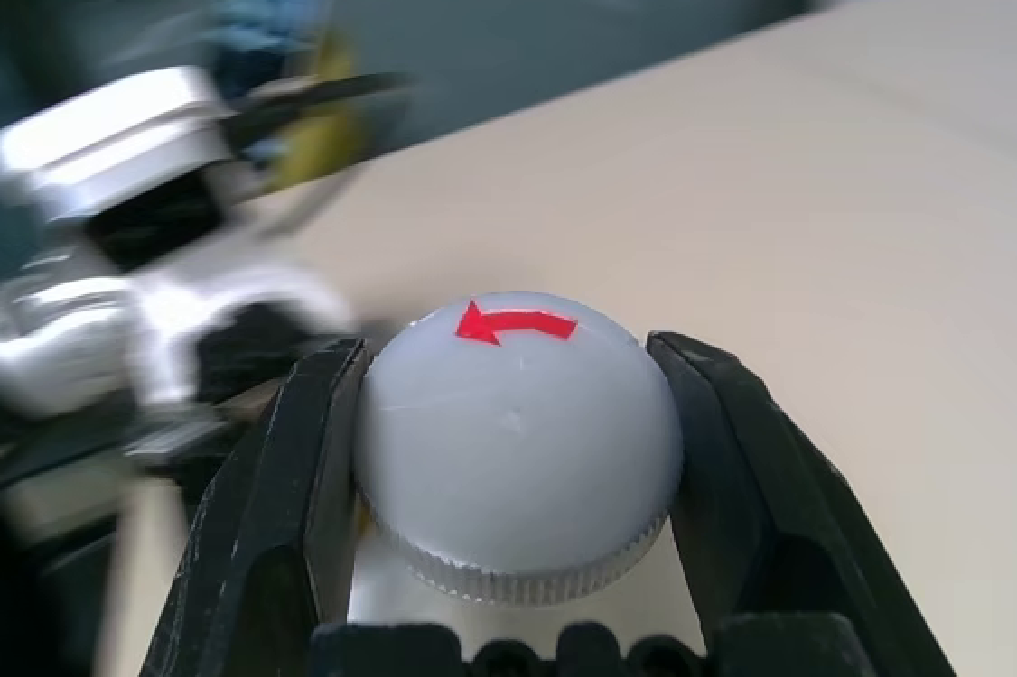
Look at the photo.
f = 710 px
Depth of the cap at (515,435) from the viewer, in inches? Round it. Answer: 4
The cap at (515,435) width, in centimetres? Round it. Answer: 5
